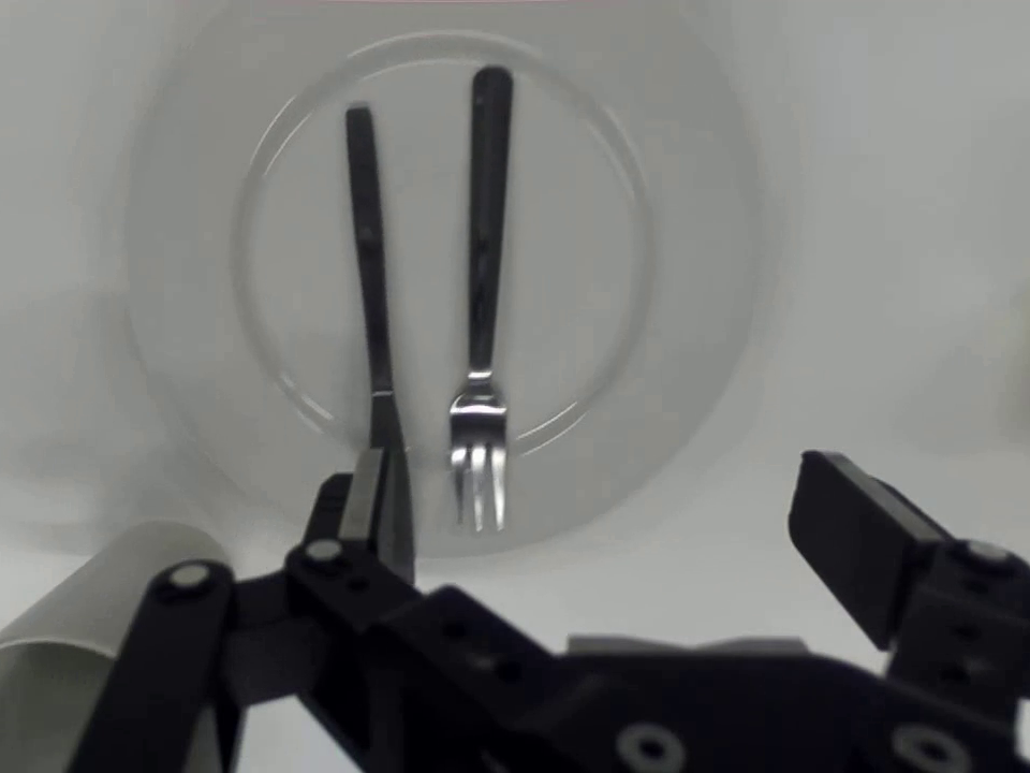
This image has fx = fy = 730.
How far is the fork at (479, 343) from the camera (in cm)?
31.2
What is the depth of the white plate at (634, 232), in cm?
30.3
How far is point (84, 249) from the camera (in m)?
0.32
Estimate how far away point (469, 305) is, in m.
0.32
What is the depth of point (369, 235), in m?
0.30
